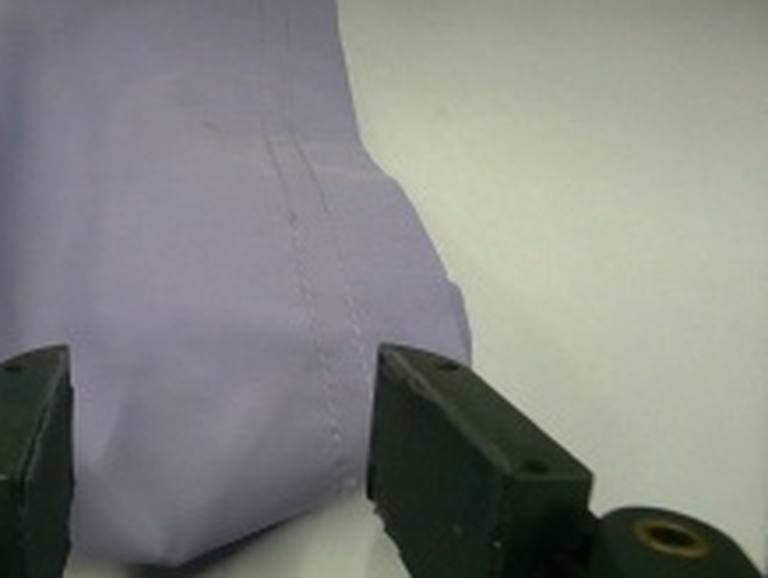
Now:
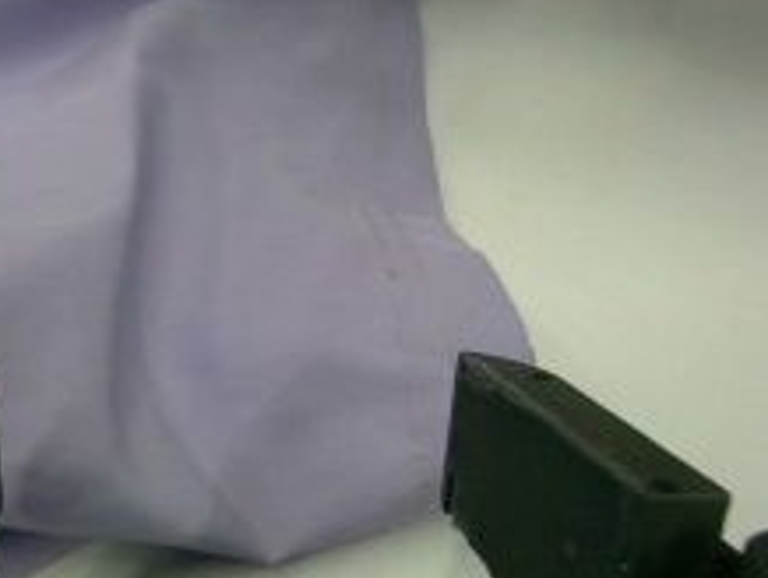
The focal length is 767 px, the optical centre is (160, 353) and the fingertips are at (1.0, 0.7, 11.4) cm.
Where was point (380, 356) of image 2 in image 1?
[282, 315]
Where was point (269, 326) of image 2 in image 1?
[158, 287]
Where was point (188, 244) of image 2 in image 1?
[65, 201]
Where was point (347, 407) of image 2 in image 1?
[247, 377]
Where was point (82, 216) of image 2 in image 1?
out of view
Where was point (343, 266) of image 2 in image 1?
[241, 210]
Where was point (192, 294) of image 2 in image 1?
[71, 258]
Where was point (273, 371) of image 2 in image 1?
[162, 343]
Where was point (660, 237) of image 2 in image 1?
[601, 145]
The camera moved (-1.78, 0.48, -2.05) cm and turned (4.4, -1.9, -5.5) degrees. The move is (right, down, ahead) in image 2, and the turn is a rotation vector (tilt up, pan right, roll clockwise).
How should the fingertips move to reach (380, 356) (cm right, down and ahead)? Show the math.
In image 1: (282, 315)
Lens distortion: small
With the camera's turn undone = (282, 315) rotated by (-4.4, 1.9, 5.5) degrees = (308, 387)
Shift in x = 308 - 380 = -72 px
Pixels from centre = 308 - 160 = 148 px
Depth = (focal length × move right - pixels from centre × move ahead) / shift = (767 × (-1.78) - 148 × (-2.05)) / (-72) = (-1365.26 - (-303.4)) / (-72) = -1061.86 / (-72) = 14.7 cm
Right of the camera = (x - centre x) × depth / focal length = (380 - 160) × 14.7 / 767 = 4.2 cm
Down from the camera = (y - centre y) × depth / focal length = (356 - 353) × 14.7 / 767 = 0.1 cm
Offset = (right, down, depth) - fingertips = (4.2, 0.1, 14.7) - (1.0, 0.7, 11.4) = (3.2, -0.6, 3.3) cm
Is that point where the fingertips would close? no
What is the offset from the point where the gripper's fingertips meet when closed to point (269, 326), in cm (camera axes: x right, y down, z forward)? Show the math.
In image 1: (158, 287)
Lens distortion: small
With the camera's turn undone = (158, 287) rotated by (-4.4, 1.9, 5.5) degrees = (187, 347)
Shift in x = 187 - 269 = -82 px
Pixels from centre = 187 - 160 = 27 px
Depth = (focal length × move right - pixels from centre × move ahead) / shift = (767 × (-1.78) - 27 × (-2.05)) / (-82) = (-1365.26 - (-55.35)) / (-82) = -1309.91 / (-82) = 16.0 cm
Right of the camera = (x - centre x) × depth / focal length = (269 - 160) × 16.0 / 767 = 2.3 cm
Down from the camera = (y - centre y) × depth / focal length = (326 - 353) × 16.0 / 767 = -0.6 cm
Offset = (right, down, depth) - fingertips = (2.3, -0.6, 16.0) - (1.0, 0.7, 11.4) = (1.3, -1.3, 4.6) cm
Is that point where the fingertips would close? no
